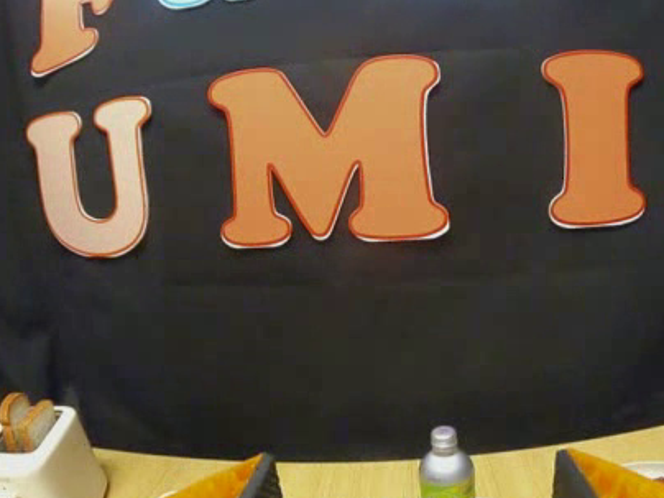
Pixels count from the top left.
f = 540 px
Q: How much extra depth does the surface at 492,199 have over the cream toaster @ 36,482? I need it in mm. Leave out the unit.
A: 244
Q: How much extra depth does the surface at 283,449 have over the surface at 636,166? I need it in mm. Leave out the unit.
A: 177
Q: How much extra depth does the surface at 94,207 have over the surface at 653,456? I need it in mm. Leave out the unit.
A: 289
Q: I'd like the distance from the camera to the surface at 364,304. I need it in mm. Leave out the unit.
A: 825
